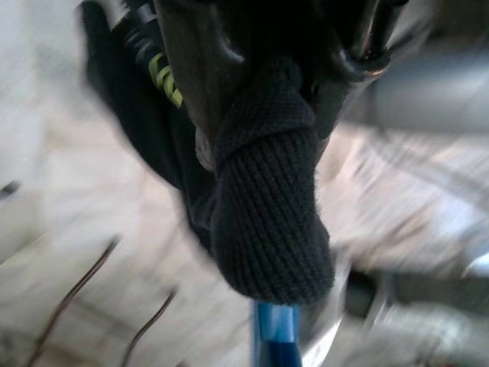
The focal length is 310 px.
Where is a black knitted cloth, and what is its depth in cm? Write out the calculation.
Pixel: (270, 237)
Endpoints: (252, 84), (277, 302)
Size in the image = √((277 − 252)² + (302 − 84)²) = 219 px
Real size ≈ 3.9 cm
Depth = focal length × real size ÷ size in the image = 310 × 3.9 ÷ 219 = 5.5 cm
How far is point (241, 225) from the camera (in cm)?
5.3
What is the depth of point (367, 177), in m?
1.183
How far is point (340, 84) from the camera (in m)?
0.060
